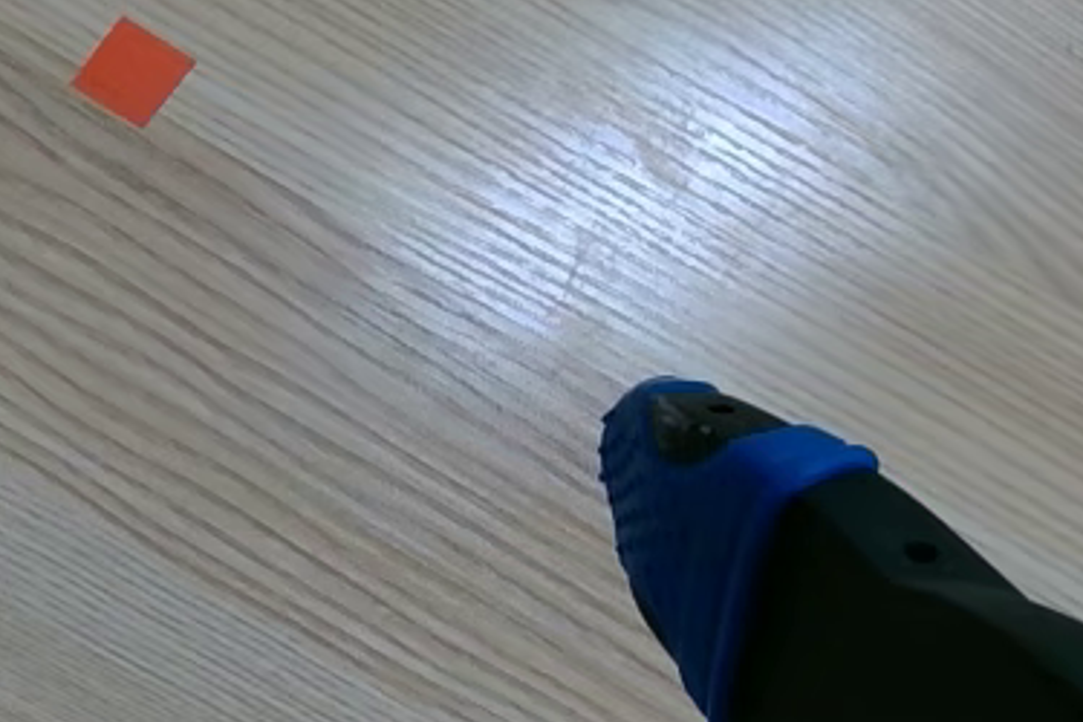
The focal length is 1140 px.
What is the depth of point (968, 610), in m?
0.08
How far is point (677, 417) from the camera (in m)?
0.11
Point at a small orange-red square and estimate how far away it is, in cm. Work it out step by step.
Location: (134, 73)
Edge pixels: (95, 47), (170, 97)
Size in pixels = √((170 − 95)² + (97 − 47)²) = 90 px
Physical size ≈ 2.0 cm
Depth = focal length × physical size ÷ size in pixels = 1140 × 2.0 ÷ 90 = 25.3 cm
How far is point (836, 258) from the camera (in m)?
0.27
